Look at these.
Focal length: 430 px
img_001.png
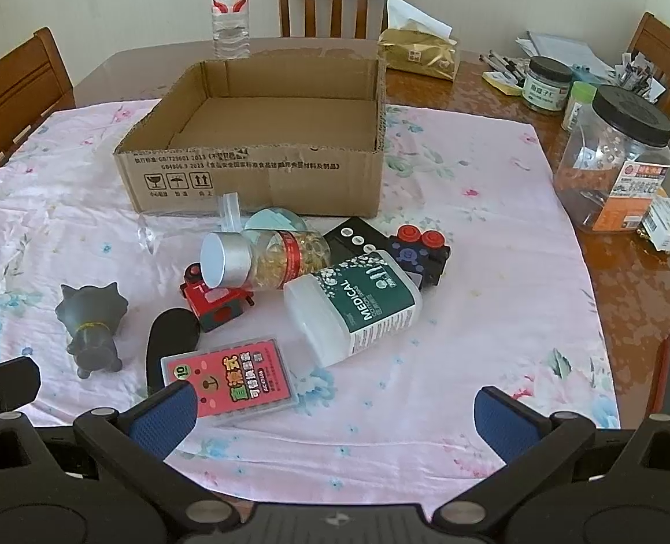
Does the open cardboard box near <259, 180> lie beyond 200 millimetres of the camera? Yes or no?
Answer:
yes
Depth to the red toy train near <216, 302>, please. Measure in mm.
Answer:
about 309 millimetres
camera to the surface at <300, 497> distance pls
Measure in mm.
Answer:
about 241 millimetres
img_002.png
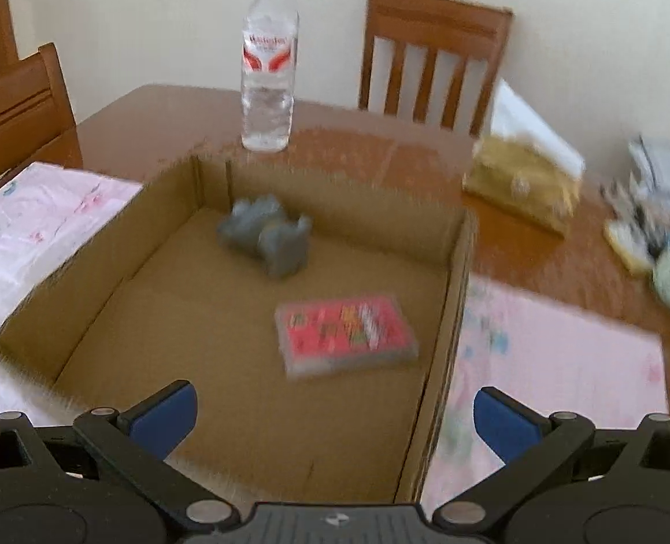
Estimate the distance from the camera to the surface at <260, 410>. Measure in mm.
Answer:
about 252 millimetres
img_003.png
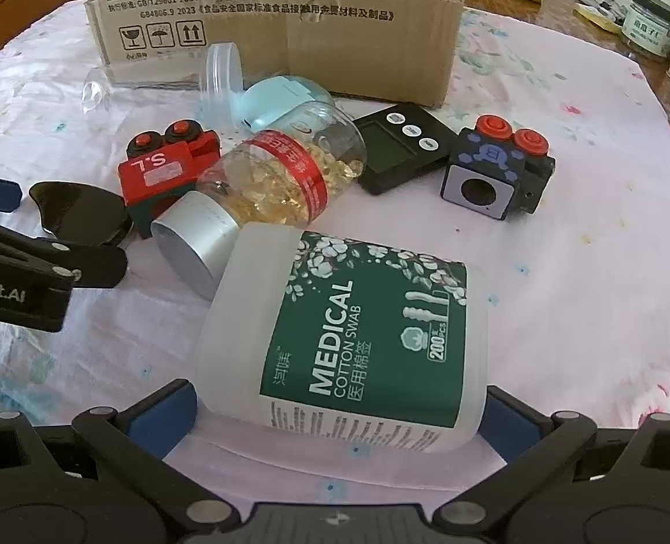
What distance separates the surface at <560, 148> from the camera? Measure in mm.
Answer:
about 240 millimetres
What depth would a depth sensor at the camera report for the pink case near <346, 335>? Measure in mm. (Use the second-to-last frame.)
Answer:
about 280 millimetres
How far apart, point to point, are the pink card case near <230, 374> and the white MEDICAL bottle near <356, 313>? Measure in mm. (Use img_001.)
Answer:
about 95 millimetres
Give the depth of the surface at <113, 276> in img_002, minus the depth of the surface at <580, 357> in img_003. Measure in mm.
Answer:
141 millimetres
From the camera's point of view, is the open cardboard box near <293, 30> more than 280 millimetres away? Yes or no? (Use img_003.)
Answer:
no
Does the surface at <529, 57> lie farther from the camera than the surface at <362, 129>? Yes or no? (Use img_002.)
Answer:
yes
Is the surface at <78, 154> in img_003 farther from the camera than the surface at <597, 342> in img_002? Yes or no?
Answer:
no
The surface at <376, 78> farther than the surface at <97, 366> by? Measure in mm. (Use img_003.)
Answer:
about 87 millimetres
